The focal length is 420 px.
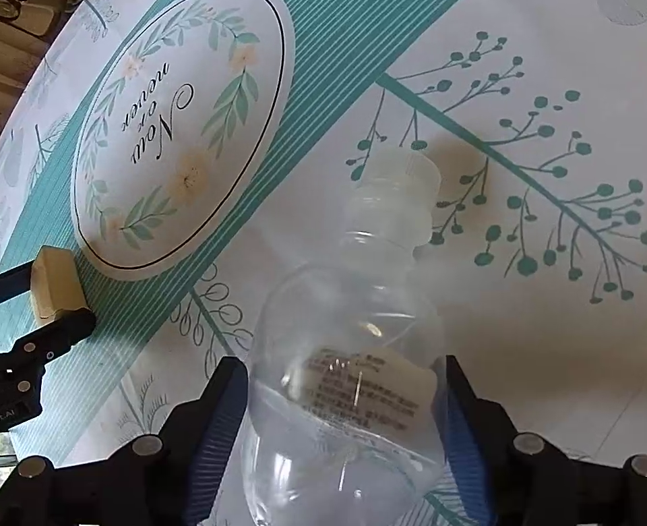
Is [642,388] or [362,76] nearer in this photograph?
[642,388]

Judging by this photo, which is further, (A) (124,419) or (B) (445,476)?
(A) (124,419)

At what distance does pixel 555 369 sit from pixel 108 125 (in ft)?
1.048

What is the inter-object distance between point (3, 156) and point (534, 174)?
23.90 inches

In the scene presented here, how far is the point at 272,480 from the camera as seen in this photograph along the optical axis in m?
0.104

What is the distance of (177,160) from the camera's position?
225 mm

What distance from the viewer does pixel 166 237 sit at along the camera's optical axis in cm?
21.7

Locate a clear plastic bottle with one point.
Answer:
[351,315]

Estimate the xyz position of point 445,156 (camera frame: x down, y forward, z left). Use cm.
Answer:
(-4.1, 15.2, -4.7)

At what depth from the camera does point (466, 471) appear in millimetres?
82

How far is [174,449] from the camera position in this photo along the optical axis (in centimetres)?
7.7

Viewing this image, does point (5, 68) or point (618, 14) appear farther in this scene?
point (5, 68)

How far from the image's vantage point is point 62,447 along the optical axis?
25.0 centimetres

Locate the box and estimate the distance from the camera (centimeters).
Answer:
(56, 281), 22.6 centimeters

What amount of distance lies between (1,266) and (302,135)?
0.393 m

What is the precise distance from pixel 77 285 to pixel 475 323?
0.241 m

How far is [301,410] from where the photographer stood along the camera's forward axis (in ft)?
0.327

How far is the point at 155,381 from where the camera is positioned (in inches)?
8.12

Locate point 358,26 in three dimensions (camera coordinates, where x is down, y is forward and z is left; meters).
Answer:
(-0.117, 0.182, -0.017)
